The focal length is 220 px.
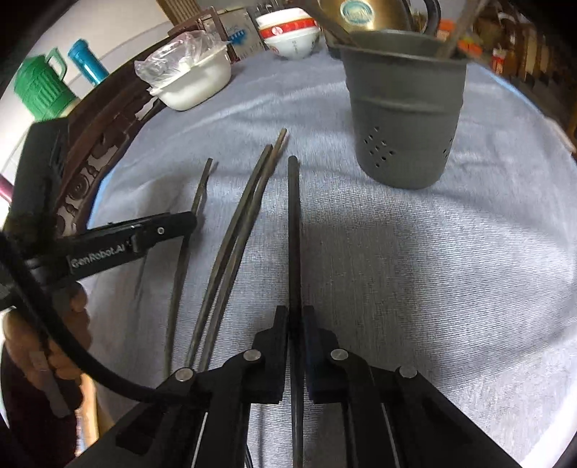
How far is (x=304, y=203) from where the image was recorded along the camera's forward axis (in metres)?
0.158

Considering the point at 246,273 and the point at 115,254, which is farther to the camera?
the point at 246,273

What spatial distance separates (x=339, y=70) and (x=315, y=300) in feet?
1.085

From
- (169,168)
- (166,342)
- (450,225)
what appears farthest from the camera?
(169,168)

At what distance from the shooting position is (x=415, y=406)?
47 millimetres

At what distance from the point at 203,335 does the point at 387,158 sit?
17.0 centimetres

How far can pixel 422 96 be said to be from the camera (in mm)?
72

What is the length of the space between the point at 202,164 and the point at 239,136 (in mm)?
52

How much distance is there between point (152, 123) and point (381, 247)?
0.560 metres

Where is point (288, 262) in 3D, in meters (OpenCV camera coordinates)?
(-0.003, 0.005, 0.144)

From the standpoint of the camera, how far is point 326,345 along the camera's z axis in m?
0.084

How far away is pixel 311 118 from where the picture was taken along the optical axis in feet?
0.657

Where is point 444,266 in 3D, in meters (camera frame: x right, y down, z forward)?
(0.092, 0.008, 0.112)

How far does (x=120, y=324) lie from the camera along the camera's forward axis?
0.171 metres

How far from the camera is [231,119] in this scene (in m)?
0.249

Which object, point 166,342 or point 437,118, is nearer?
point 437,118

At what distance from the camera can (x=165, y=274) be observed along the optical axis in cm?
17.4

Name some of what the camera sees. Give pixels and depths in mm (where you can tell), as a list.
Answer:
- blue bottle (88, 61)
- grey perforated utensil holder (404, 119): 89 mm
- green jug (40, 90)
